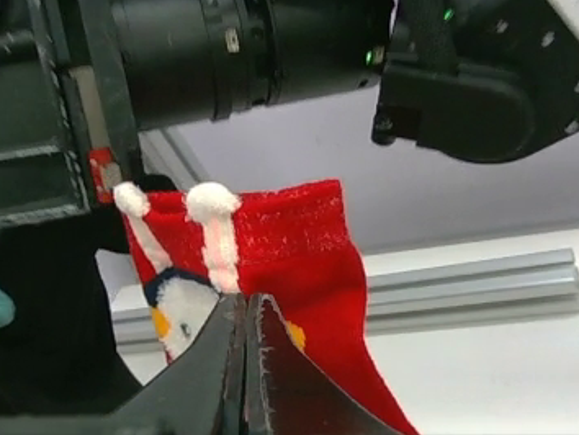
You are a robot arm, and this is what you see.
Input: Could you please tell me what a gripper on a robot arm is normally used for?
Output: Grasping and holding objects.
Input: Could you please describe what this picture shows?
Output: A dark robot gripper is in front of a red fabric item with white pom-poms and a penguin-like design, with black robotic equipment and a pale ceiling behind it.
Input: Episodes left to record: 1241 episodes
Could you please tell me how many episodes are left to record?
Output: 1241 episodes
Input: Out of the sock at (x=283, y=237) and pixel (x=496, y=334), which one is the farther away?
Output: Pixel (x=496, y=334), by depth.
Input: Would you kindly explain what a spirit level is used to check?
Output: A spirit level is used to check whether a surface is perfectly horizontal or vertical.
